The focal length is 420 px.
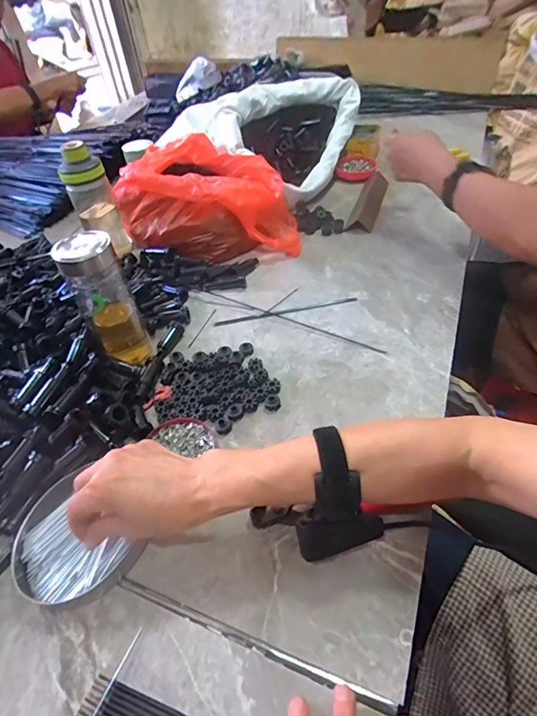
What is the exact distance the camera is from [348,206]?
33.96 inches

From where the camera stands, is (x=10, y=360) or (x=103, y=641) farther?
(x=10, y=360)

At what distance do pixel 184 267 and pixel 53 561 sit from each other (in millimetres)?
457

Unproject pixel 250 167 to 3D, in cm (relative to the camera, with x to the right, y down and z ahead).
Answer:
(-3.2, -34.5, 75.9)

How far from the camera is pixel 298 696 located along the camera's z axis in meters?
0.311

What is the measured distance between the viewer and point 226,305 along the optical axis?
0.638 metres

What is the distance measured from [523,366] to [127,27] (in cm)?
259.6

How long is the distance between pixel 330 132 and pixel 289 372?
0.666 m

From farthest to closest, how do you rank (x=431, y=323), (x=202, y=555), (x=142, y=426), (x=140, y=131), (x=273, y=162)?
(x=140, y=131), (x=273, y=162), (x=431, y=323), (x=142, y=426), (x=202, y=555)

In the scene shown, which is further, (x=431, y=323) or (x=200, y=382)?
(x=431, y=323)

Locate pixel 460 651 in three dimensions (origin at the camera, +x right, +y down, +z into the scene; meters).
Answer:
(0.210, 0.322, 0.461)

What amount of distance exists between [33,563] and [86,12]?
2.753 meters

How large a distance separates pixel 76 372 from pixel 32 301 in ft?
0.567

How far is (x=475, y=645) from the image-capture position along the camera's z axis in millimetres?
456

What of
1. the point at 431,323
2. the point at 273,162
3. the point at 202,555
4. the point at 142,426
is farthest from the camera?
the point at 273,162

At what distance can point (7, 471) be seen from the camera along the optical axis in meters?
0.414

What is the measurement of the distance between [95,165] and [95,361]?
358 millimetres

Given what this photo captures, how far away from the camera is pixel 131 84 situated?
241.5cm

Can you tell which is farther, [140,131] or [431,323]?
[140,131]

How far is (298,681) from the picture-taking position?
0.318 m

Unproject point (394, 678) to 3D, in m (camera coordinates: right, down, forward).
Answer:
(0.094, 0.239, 0.314)

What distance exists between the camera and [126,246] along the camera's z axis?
75.9 cm

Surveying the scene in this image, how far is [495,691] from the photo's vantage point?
43.8cm
